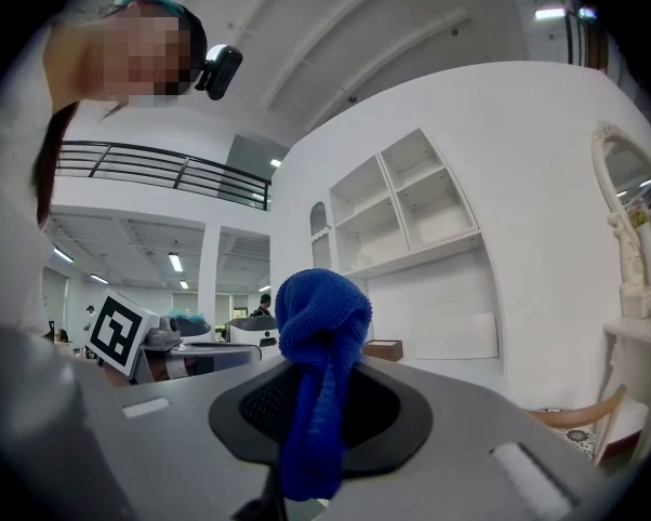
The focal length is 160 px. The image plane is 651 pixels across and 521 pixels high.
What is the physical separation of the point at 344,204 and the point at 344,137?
2.932 feet

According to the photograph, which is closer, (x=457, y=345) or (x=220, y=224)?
(x=457, y=345)

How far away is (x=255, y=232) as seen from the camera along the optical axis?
7.913 feet

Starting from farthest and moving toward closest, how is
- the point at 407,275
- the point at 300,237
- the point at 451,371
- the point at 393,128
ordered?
the point at 300,237 > the point at 393,128 > the point at 407,275 > the point at 451,371

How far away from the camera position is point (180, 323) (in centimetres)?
86.8

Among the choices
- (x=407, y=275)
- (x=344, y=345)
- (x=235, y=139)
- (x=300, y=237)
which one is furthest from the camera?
(x=235, y=139)

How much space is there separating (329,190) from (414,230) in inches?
25.46

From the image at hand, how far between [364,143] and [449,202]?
928 mm

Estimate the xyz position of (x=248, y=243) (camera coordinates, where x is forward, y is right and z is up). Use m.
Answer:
(2.977, -1.487, 0.336)

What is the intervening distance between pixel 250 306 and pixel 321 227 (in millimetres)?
4844

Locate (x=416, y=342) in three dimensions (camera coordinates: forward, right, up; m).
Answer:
(0.759, 0.498, -0.435)

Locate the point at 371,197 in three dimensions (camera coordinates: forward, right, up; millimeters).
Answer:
(1147, 336, 466)

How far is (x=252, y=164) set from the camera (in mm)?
3826

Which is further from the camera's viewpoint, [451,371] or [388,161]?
[388,161]

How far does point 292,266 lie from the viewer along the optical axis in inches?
73.38

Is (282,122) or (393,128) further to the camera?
(282,122)

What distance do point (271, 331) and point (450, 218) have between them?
1.584 m

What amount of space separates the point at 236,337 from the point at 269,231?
1748mm

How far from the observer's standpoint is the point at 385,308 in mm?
948

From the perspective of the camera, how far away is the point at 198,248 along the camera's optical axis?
9.628ft

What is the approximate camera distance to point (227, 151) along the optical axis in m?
2.749

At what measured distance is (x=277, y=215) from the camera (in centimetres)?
241.4

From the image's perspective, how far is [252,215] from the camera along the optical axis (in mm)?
2428
